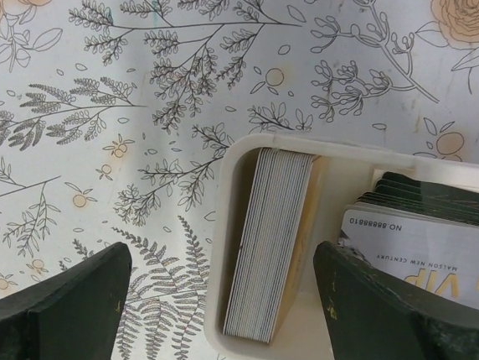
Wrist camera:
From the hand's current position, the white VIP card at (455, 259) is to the right.
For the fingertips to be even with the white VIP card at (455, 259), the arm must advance 11 mm.
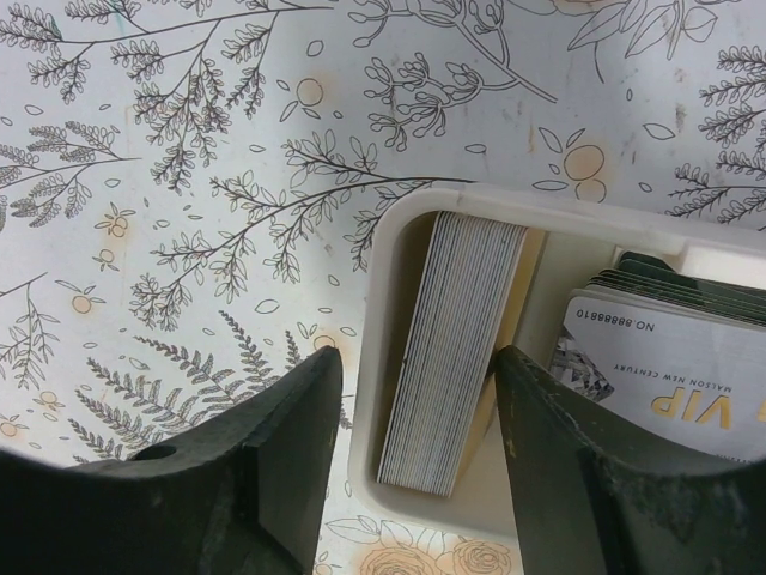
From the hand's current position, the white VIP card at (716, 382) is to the right.
